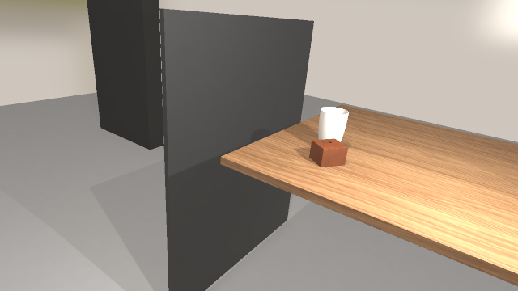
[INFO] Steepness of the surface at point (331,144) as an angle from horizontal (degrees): 1
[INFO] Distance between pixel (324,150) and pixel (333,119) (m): 0.135
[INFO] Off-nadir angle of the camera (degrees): 68
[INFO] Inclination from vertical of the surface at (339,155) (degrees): 0
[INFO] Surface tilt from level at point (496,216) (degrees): 0
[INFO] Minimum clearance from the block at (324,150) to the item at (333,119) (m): 0.009
